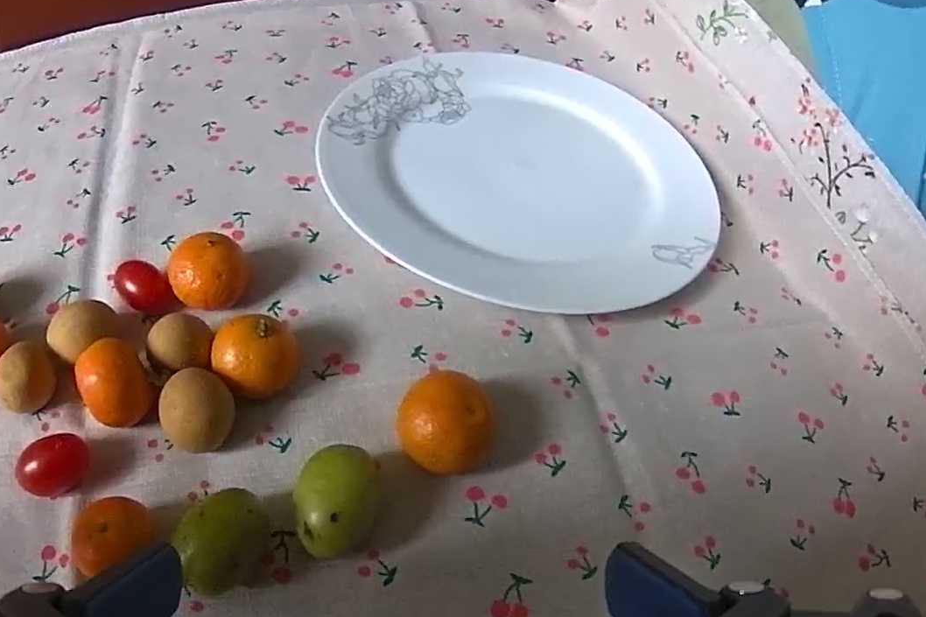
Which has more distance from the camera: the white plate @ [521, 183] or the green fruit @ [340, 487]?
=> The white plate
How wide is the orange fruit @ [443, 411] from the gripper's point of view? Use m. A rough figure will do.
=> Approximately 0.03m
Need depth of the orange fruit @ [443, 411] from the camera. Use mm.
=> Approximately 212mm
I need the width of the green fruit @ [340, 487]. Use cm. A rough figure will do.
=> Approximately 3cm
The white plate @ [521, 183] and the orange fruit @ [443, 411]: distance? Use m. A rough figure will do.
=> Approximately 0.16m
